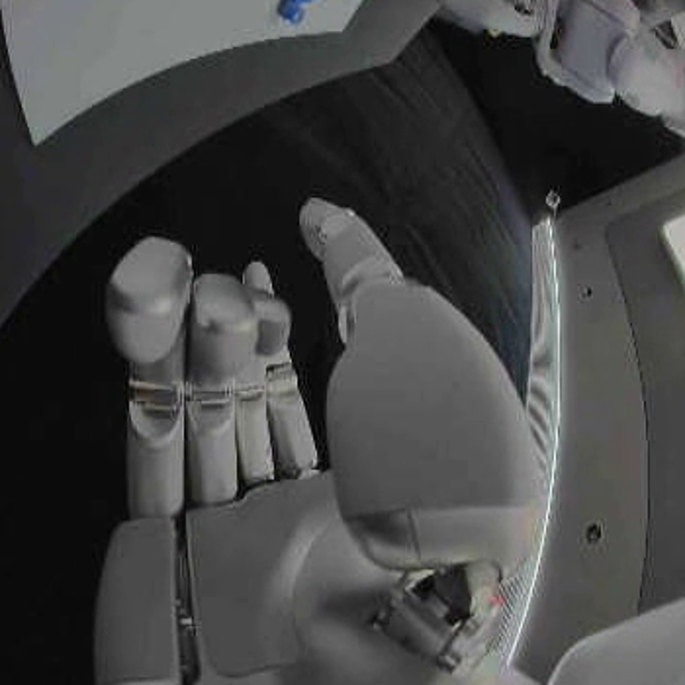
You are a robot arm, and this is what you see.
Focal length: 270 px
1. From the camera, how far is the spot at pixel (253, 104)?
Approx. 302 millimetres.
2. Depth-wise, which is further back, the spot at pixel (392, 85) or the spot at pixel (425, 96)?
The spot at pixel (425, 96).
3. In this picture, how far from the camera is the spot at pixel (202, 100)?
Approx. 210 millimetres.
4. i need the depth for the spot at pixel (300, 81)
Approx. 348 millimetres.
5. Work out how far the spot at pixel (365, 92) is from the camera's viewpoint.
Approx. 1035 millimetres.
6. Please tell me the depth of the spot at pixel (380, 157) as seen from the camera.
Approx. 1044 millimetres.
